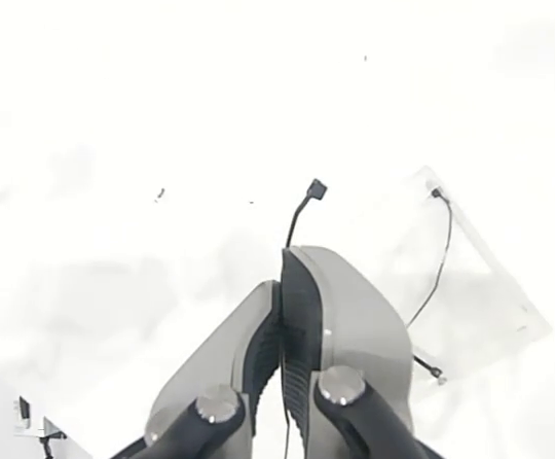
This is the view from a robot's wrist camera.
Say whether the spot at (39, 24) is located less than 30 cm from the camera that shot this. no
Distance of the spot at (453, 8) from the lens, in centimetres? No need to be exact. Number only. 26
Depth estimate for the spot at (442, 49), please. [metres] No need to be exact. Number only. 0.26
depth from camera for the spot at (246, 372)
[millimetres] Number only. 94
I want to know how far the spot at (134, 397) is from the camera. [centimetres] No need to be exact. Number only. 33
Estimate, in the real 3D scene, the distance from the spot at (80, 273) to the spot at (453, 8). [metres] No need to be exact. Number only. 0.32
